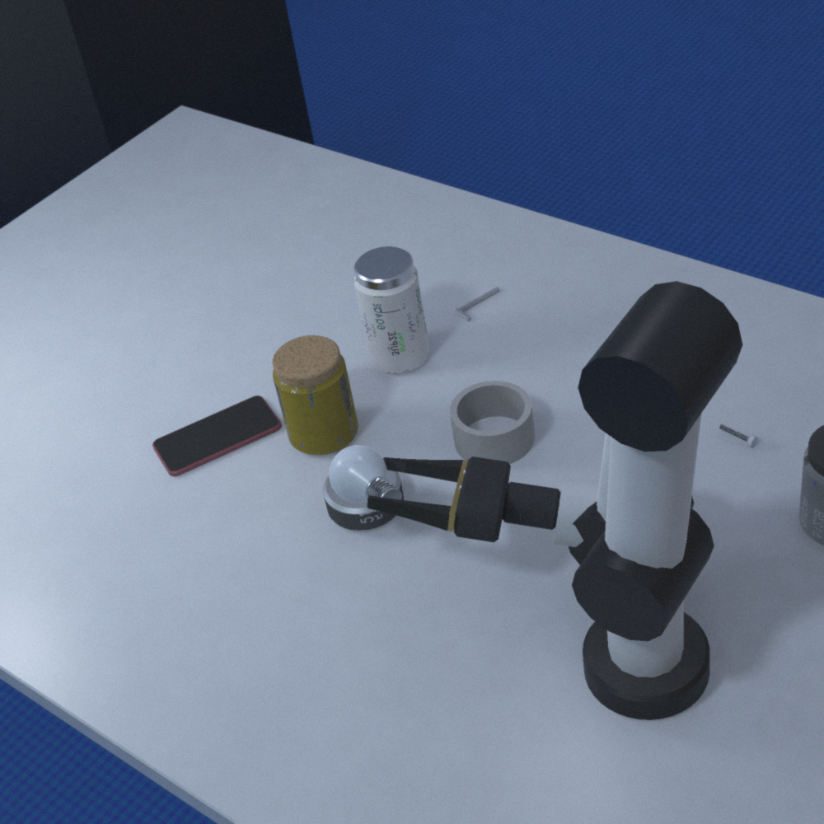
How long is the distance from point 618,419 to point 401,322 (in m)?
0.62

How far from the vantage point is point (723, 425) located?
1.53 meters

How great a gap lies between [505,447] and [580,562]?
0.21 m

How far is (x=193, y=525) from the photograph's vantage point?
5.038 ft

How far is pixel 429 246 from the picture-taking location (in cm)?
187.2

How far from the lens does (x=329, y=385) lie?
152.7 cm

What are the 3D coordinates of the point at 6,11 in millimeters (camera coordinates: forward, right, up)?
(2305, -674, 666)

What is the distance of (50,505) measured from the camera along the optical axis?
1.59 m

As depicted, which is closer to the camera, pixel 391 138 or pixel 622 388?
pixel 622 388

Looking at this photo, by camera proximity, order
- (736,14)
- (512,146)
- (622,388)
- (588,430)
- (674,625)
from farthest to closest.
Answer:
(736,14)
(512,146)
(588,430)
(674,625)
(622,388)

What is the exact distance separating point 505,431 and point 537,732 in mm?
362

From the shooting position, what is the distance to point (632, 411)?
1023 mm

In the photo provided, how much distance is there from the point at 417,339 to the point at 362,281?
106 millimetres

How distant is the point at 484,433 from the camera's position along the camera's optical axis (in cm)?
151.3

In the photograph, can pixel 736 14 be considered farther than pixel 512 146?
Yes

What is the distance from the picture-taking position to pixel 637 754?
1.25 m

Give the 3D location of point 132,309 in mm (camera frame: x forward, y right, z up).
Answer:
(1854, -374, 137)
